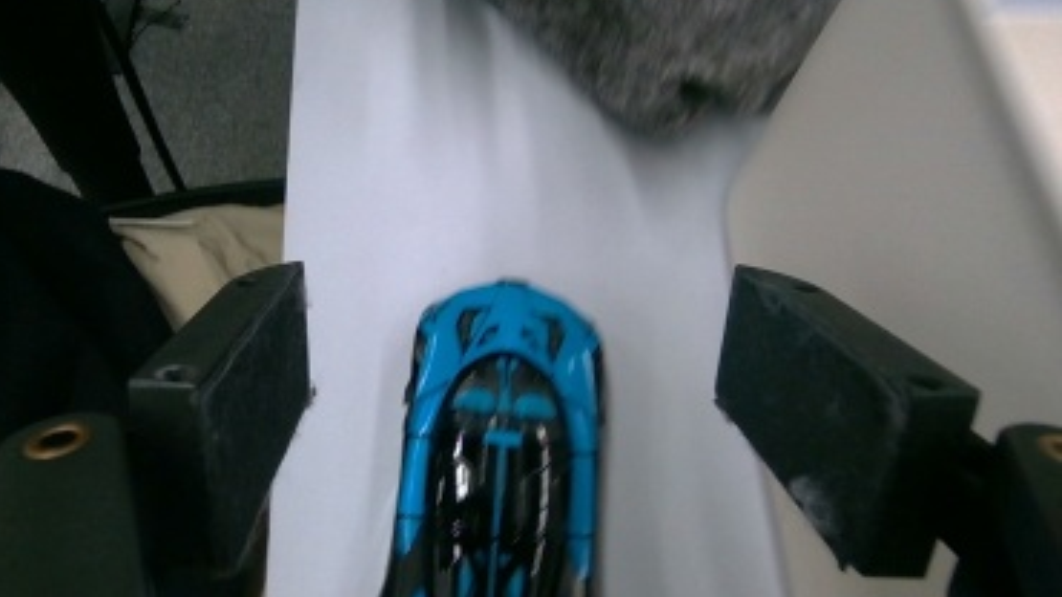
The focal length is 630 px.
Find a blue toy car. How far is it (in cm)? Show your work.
Position in the image: (503, 472)
Opposite edges: (401, 438), (599, 447)
Span in pixels = sqrt((599 - 401)^2 + (447 - 438)^2) = 198 px
True span ≈ 6.4 cm
Distance = focal length * true span / span in pixels = 630 * 6.4 / 198 = 20.4 cm
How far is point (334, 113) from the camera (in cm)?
29.1
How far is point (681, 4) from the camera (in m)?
0.238
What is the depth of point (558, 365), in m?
0.213
